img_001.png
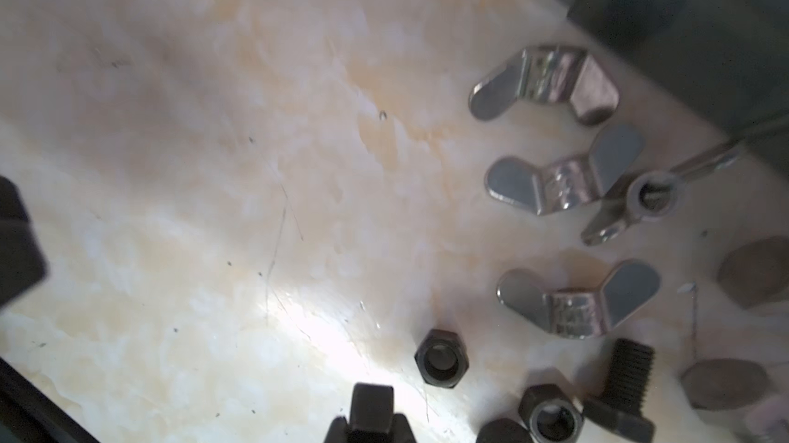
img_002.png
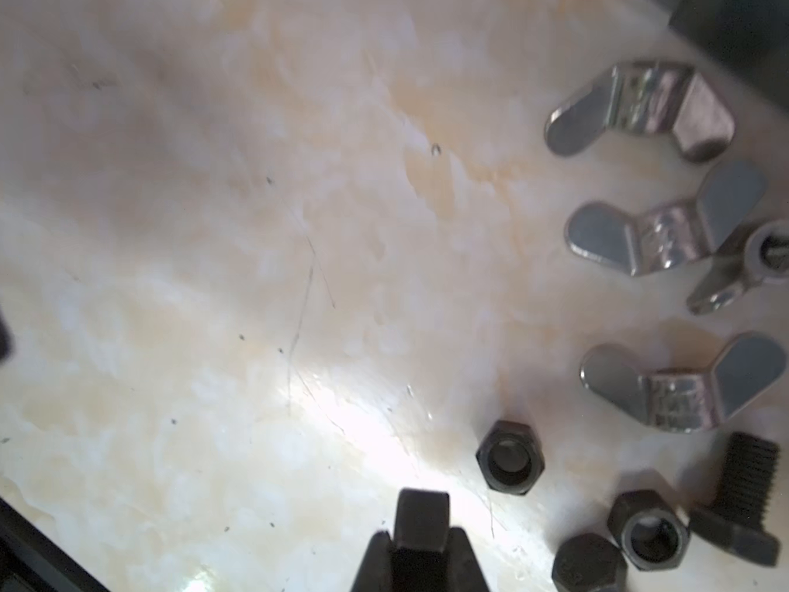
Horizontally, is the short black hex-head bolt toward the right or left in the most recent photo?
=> Right
